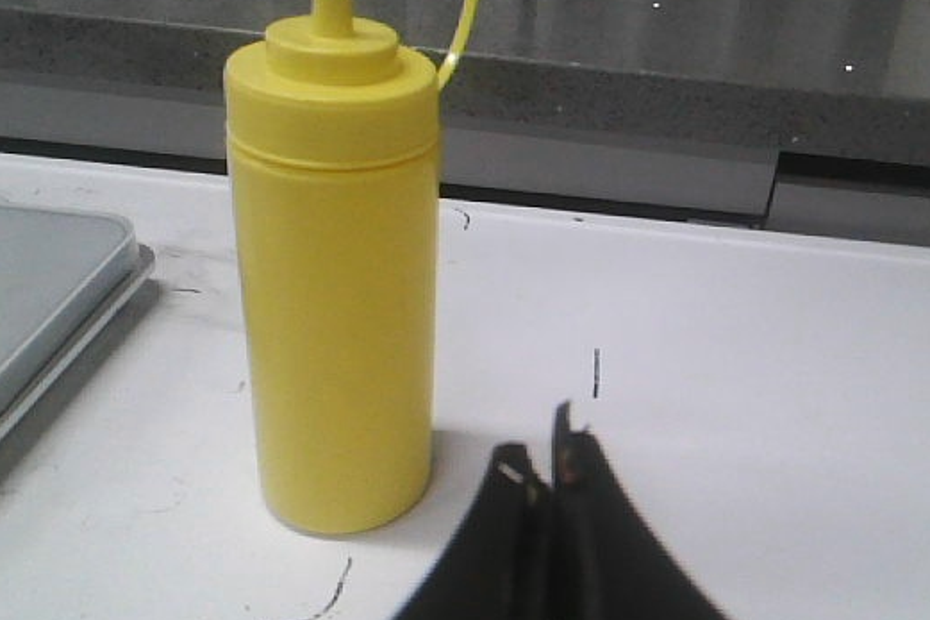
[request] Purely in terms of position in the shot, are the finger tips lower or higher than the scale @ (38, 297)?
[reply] Lower.
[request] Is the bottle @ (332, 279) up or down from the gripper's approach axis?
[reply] Down.
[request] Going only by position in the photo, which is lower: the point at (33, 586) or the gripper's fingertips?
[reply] The point at (33, 586).
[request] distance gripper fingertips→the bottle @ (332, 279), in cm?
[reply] 15.5 cm.
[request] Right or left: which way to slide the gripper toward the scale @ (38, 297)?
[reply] Left.
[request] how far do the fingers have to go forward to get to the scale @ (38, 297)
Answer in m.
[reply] 0.232 m.
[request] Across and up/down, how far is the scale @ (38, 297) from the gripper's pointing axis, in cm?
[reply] Left: 20.4 cm; down: 6.6 cm.
